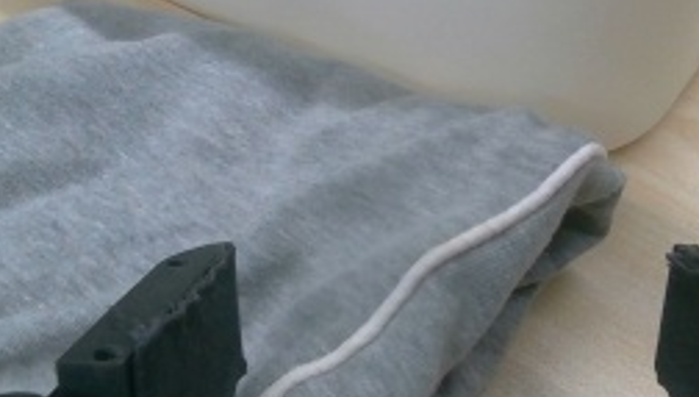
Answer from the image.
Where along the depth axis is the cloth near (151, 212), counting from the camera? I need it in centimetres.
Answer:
~16.5 cm.
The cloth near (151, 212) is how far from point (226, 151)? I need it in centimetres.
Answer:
~2.6 cm.
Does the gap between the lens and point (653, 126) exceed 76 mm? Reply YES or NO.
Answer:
YES.
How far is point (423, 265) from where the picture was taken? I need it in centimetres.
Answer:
~9.4 cm.
